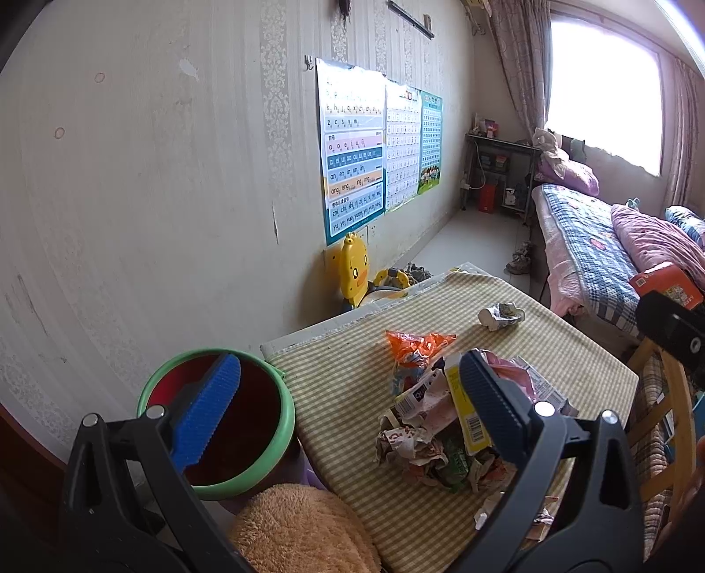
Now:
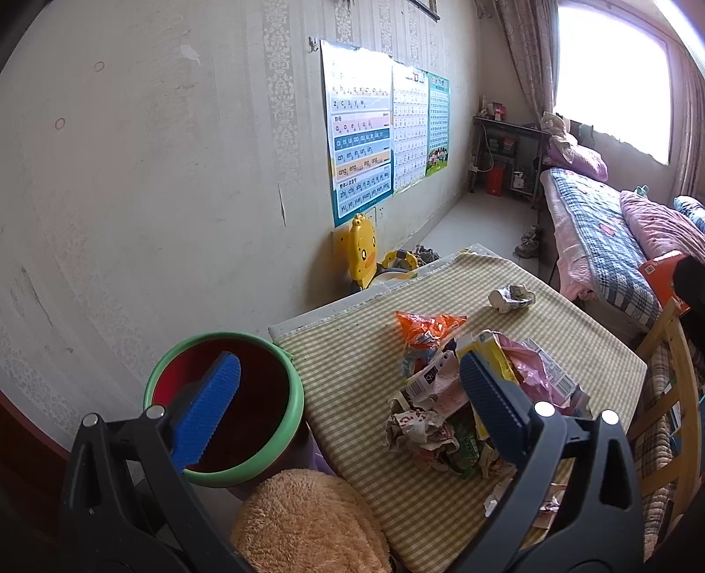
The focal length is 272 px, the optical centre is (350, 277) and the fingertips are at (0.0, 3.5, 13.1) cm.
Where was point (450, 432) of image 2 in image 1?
[439, 448]
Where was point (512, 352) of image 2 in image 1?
[500, 370]
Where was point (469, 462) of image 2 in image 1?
[458, 477]
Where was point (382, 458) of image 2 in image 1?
[372, 473]
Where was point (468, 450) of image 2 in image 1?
[457, 465]
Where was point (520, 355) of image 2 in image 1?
[508, 373]
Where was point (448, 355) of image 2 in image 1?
[437, 373]
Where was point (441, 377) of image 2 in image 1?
[430, 395]
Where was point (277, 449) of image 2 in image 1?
[270, 463]
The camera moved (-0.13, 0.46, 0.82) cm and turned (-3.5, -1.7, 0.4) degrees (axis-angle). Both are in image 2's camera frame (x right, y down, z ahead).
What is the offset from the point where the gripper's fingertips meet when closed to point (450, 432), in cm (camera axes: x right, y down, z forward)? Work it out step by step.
In image 1: (439, 448)
Lens distortion: too large to triangulate
Depth ≈ 23.6 cm
Right of the camera ≈ 10.5 cm
Down from the camera ≈ 16.1 cm
From the fingertips = (right, down, depth) − fingertips = (10.5, 16.1, 23.6) − (0.0, 3.5, 13.1) = (10.5, 12.6, 10.5) cm
Between the fingers? no
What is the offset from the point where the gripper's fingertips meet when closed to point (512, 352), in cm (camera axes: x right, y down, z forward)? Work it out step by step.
In image 1: (500, 370)
Lens distortion: too large to triangulate
Depth ≈ 29.1 cm
Right of the camera ≈ 20.5 cm
Down from the camera ≈ 9.6 cm
From the fingertips = (right, down, depth) − fingertips = (20.5, 9.6, 29.1) − (0.0, 3.5, 13.1) = (20.5, 6.1, 16.0) cm
Between the fingers? no
